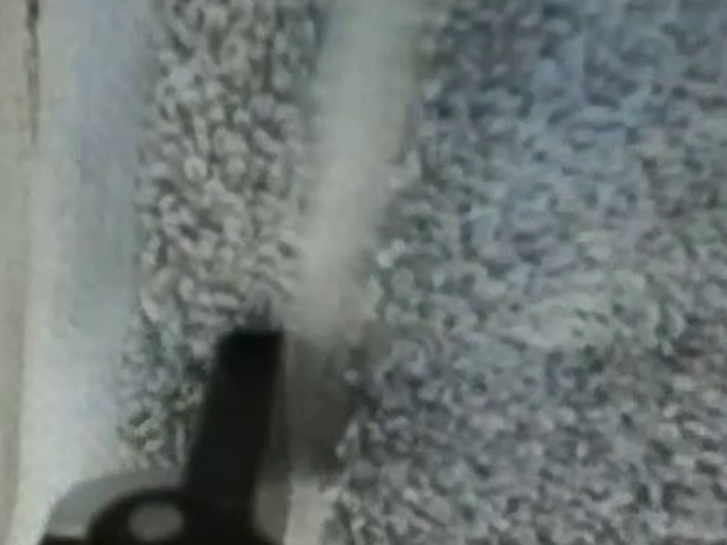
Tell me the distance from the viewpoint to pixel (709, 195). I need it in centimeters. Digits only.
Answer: 14.3
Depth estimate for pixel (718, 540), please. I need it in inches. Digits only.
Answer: 6.3
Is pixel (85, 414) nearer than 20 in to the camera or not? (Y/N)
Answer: Y.
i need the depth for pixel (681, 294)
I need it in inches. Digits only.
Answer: 5.8
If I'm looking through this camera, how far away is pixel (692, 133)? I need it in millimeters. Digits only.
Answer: 140
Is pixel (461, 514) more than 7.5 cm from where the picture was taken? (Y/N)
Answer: Y.
